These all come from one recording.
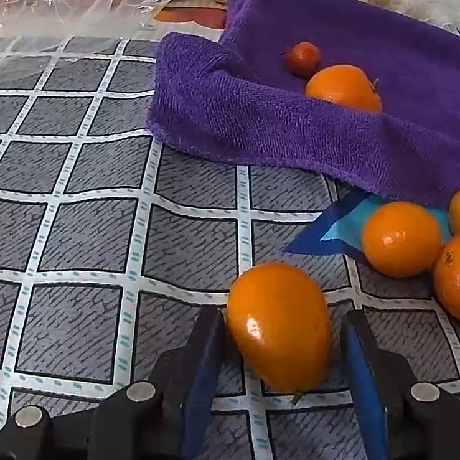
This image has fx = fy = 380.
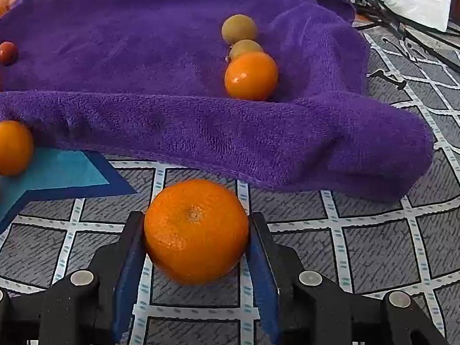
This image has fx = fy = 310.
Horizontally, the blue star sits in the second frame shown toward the left.
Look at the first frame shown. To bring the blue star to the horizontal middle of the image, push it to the left.
